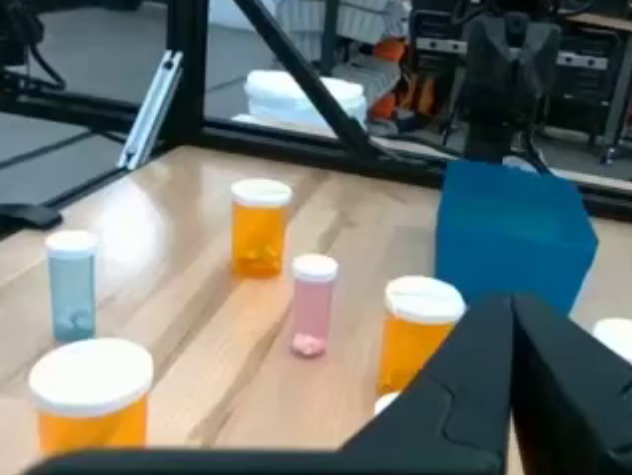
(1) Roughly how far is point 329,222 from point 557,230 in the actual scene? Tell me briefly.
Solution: Approximately 22 cm.
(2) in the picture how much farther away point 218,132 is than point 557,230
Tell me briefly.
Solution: I'd say 21 cm.
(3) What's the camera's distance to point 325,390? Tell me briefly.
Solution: Depth: 39 cm.
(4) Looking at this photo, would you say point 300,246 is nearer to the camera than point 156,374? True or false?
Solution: false
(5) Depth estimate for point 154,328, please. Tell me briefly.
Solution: Roughly 44 cm.
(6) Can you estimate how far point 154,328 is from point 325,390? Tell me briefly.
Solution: About 12 cm, straight-line.
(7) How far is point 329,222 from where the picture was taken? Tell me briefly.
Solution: I'd estimate 62 cm.
